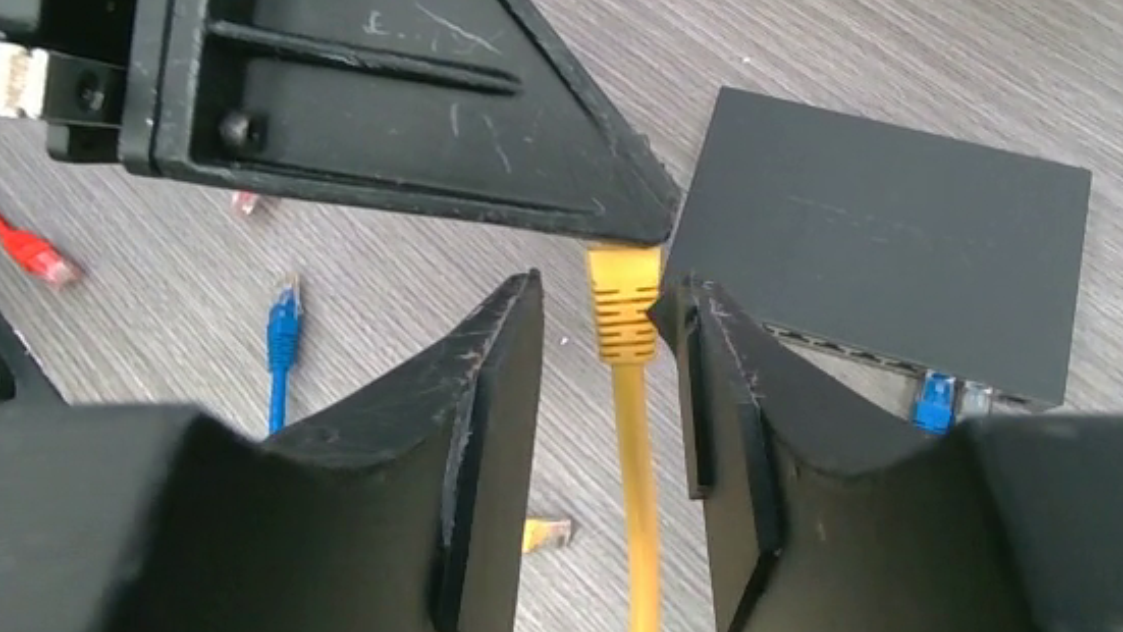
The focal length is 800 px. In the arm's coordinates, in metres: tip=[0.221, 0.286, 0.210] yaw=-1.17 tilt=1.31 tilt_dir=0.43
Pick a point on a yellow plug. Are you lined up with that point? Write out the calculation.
Yellow plug: at (620, 294)
Going straight down, the gripper lands at: (611, 301)
Gap right in the picture: about 0.002 m
Gap up in the picture: about 0.001 m
Picture right, in the arm's axes = (cos(yaw), sin(yaw)) = (cos(-1.17), sin(-1.17)) = (0.390, -0.921)
Picture up, in the arm's axes = (-sin(yaw), cos(yaw)) = (0.921, 0.390)
Move = gap right * picture right + gap up * picture up = 0.002 * (0.390, -0.921) + 0.001 * (0.921, 0.390) = (0.002, -0.001) m
New position = tip + move = (0.221, 0.286) + (0.002, -0.001) = (0.223, 0.285) m
Length of the move = sqrt(0.002^2 + (-0.001)^2) = 0.002 m
Lined up (within 0.02 m)? 0.002 < 0.02, so yes
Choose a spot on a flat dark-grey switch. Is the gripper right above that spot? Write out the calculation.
Flat dark-grey switch: at (889, 237)
Going straight down, the gripper lands at: (611, 301)
Gap right in the picture: about 0.093 m
Gap up in the picture: about 0.078 m
Picture right, in the arm's axes = (cos(yaw), sin(yaw)) = (cos(-1.17), sin(-1.17)) = (0.390, -0.921)
Picture up, in the arm's axes = (-sin(yaw), cos(yaw)) = (0.921, 0.390)
Move = gap right * picture right + gap up * picture up = 0.093 * (0.390, -0.921) + 0.078 * (0.921, 0.390) = (0.108, -0.055) m
New position = tip + move = (0.221, 0.286) + (0.108, -0.055) = (0.329, 0.231) m
Length of the move = sqrt(0.108^2 + (-0.055)^2) = 0.121 m
Lined up (within 0.02 m)? 0.121 >= 0.02, so no
